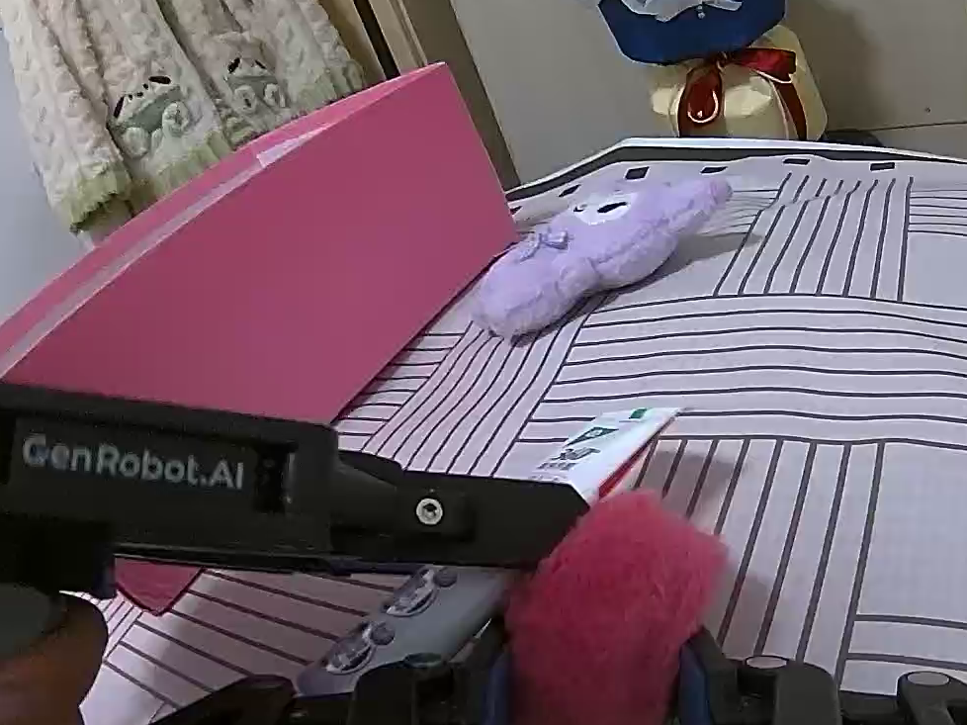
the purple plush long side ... 120 mm
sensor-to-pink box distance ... 281 mm
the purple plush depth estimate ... 293 mm
